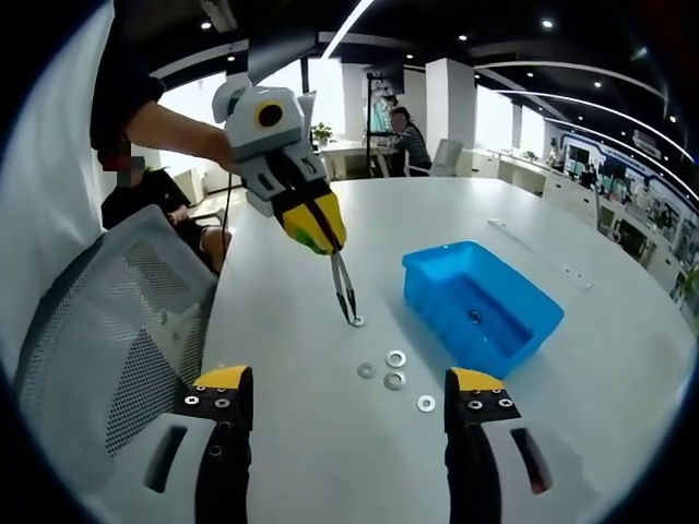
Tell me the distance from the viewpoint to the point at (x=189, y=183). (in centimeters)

about 292.7 centimeters

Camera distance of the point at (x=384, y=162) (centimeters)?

about 220.1 centimeters

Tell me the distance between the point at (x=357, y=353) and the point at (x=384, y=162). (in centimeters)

about 233.4 centimeters

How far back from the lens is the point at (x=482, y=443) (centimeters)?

about 6.3 centimeters

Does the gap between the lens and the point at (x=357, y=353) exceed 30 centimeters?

nope

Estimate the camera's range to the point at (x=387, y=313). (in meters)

about 0.254 meters

